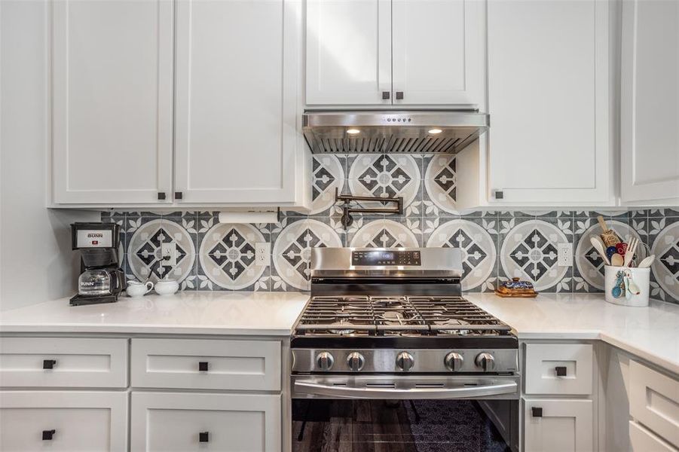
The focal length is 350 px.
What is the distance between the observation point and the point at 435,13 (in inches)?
61.7

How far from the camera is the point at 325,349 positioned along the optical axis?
1199mm

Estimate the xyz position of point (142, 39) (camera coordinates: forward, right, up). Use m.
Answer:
(1.61, -0.90, 0.85)

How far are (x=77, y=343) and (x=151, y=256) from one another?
0.74 meters

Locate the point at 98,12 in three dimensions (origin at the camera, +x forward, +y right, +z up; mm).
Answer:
(1624, -1111, 984)

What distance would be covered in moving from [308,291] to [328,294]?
174 millimetres

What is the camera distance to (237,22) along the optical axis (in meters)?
1.58

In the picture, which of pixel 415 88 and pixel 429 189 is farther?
pixel 429 189

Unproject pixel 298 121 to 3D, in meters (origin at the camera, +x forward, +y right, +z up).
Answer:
(1.58, -0.18, 0.47)

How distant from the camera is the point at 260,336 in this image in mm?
1271

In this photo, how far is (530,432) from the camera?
1.22 meters

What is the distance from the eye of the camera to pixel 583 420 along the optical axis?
122cm

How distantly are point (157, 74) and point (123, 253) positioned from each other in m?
0.99

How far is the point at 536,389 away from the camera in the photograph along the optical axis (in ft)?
4.03

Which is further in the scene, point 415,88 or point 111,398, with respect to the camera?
point 415,88

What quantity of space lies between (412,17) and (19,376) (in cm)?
212

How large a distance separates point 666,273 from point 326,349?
166cm

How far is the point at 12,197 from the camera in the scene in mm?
1521

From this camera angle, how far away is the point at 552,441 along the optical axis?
1.22m

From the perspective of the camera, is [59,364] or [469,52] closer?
[59,364]

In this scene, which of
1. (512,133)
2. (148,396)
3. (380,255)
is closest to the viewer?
(148,396)

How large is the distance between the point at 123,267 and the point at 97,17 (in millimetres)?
1250

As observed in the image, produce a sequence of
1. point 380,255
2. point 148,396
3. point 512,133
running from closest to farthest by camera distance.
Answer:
1. point 148,396
2. point 512,133
3. point 380,255
